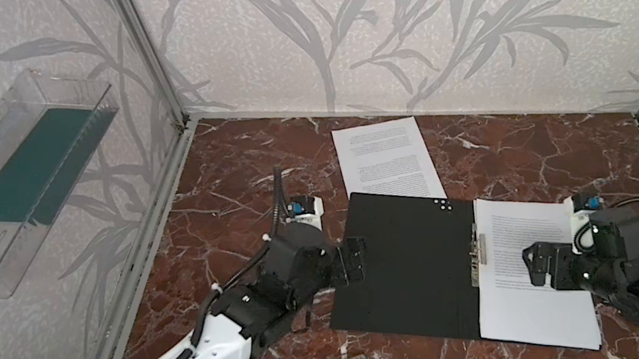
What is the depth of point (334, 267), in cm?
73.4
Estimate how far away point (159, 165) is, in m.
1.198
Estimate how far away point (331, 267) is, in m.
0.736
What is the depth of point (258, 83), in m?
1.204
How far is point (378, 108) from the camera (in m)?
1.266
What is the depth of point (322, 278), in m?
0.719
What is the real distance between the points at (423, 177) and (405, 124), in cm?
17.3
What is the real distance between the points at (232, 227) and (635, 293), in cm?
77.6
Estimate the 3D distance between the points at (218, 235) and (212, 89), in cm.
39.3
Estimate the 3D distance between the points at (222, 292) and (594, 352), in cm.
65.6
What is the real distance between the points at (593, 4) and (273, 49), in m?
0.716
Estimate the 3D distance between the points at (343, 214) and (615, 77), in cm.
75.0
